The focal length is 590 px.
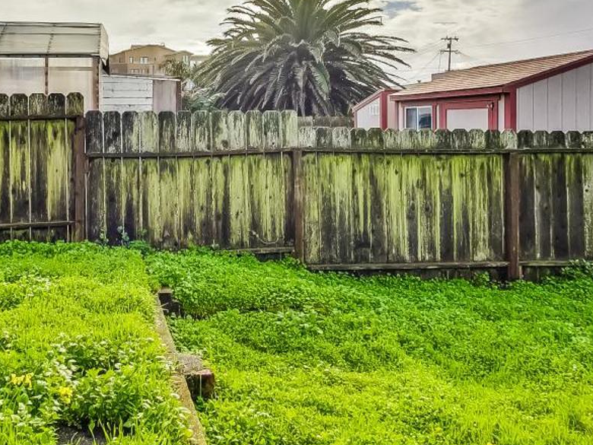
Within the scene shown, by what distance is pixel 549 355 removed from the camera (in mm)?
5011

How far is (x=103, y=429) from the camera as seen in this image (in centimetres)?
238

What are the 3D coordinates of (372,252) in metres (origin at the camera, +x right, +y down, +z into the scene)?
(0.76, 0.27, 7.23)

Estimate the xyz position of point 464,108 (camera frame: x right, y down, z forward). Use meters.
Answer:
(3.77, -2.85, 15.03)

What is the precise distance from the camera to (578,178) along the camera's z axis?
25.6 feet

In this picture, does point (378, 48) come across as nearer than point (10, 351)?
No

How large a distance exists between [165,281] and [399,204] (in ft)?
10.1

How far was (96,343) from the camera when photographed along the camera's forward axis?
9.77 ft

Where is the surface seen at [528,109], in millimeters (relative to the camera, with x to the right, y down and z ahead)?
(4567, -2493, 13410)

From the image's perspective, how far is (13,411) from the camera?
2252mm

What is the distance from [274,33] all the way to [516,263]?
53.6 feet

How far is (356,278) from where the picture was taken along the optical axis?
702 centimetres

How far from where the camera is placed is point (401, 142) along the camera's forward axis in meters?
7.12

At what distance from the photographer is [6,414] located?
220 cm

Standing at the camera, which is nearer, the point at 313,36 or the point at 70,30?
the point at 70,30

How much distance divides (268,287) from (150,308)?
5.51ft

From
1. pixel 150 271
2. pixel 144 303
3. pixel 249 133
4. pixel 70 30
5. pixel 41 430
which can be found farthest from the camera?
pixel 70 30

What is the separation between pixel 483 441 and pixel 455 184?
4.22 meters

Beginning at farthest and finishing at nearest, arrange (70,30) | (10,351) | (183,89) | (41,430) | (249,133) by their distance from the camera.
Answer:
1. (183,89)
2. (70,30)
3. (249,133)
4. (10,351)
5. (41,430)

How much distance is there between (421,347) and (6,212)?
424 cm

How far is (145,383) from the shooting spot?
8.55 ft

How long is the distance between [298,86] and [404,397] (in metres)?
19.0

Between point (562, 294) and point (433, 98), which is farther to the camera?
point (433, 98)
